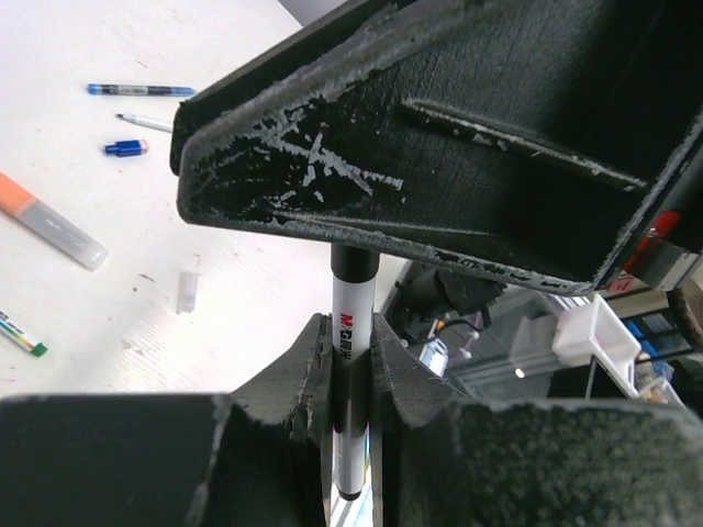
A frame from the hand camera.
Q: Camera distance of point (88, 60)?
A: approximately 46.2 centimeters
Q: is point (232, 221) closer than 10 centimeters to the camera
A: yes
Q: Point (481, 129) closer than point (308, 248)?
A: yes
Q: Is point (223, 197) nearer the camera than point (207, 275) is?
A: yes
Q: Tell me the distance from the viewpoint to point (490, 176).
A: approximately 7.6 centimeters
